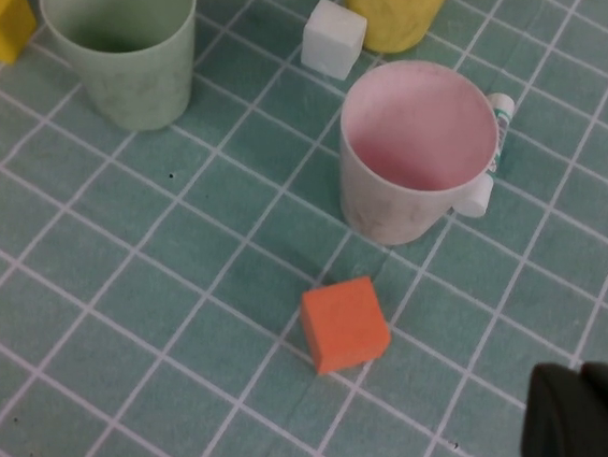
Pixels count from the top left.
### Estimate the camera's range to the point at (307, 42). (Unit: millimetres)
I'd say 424 mm.

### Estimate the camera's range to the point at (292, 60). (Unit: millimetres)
I'd say 446 mm.

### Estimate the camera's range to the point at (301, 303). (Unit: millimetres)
I'd say 343 mm.

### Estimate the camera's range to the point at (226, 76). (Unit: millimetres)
I'd say 435 mm.

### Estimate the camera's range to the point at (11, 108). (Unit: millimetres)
I'd say 409 mm.

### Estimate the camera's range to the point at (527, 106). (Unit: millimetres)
I'd say 451 mm.

